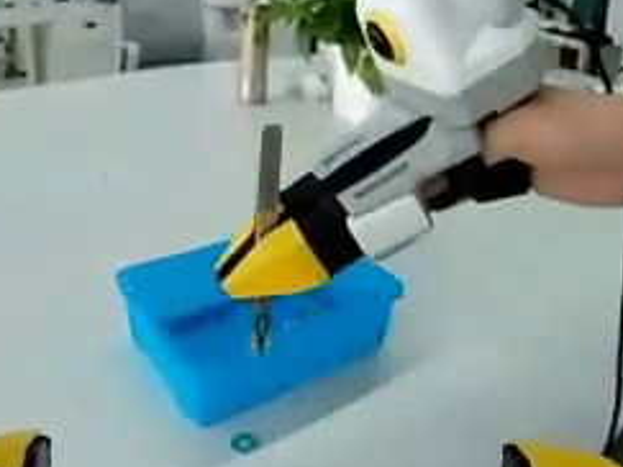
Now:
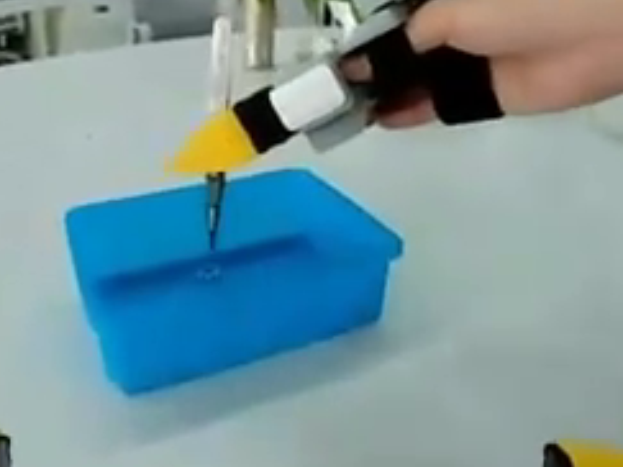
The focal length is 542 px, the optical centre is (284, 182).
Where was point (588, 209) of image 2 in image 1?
[556, 249]
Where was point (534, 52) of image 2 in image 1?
moved
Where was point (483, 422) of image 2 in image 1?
[466, 432]
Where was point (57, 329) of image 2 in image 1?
[116, 363]
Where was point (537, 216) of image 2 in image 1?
[511, 258]
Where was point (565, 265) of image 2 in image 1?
[534, 302]
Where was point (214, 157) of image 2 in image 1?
moved
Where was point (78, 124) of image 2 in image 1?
[94, 161]
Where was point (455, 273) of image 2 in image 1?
[441, 310]
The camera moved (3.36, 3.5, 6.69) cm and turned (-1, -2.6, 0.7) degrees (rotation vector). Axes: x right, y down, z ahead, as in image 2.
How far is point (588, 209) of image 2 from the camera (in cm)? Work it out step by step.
In image 1: (556, 249)
Lens distortion: too large to triangulate
Estimated depth: about 44.1 cm
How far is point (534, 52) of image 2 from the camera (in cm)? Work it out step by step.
In image 1: it moved, so can't triangulate
Estimated depth: about 21.1 cm
